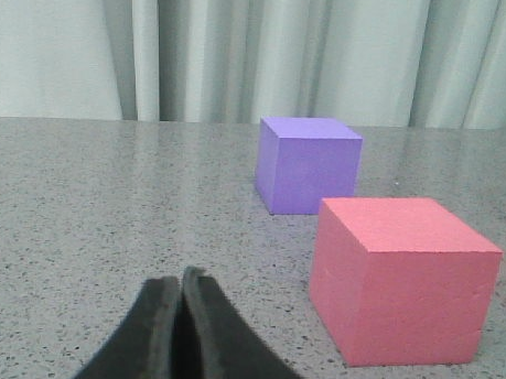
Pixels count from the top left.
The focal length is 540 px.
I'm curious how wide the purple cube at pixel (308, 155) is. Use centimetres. 7.9
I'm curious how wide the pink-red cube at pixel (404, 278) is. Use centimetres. 8.6
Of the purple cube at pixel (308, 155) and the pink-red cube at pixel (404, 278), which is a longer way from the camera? purple cube
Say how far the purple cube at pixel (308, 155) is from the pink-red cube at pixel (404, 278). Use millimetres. 167
